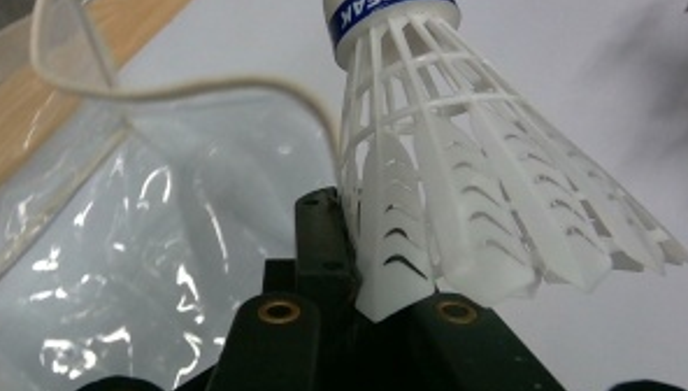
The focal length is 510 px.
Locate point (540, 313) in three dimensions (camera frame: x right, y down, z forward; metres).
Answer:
(0.138, 0.084, 0.371)

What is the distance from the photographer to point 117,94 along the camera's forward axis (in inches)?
16.10

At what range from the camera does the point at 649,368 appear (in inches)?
14.28

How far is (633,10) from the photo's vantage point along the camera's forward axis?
478mm

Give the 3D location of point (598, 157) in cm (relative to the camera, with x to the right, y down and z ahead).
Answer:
(19.9, -3.0, 42.1)

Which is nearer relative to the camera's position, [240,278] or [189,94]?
[240,278]

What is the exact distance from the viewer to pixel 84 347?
1.104 feet

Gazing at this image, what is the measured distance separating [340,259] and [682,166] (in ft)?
1.41

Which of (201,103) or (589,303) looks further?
(201,103)

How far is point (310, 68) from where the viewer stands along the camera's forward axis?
439 millimetres

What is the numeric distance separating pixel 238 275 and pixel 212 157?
0.332 ft

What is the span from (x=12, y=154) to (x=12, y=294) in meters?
0.12

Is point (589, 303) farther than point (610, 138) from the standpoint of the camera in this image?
No

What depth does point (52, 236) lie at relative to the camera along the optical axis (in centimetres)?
36.6

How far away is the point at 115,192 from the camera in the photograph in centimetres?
38.3

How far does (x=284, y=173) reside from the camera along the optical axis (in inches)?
15.73

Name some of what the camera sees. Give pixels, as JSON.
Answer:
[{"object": "shuttlecock", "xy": [449, 157]}]

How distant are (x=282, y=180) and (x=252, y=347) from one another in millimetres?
336
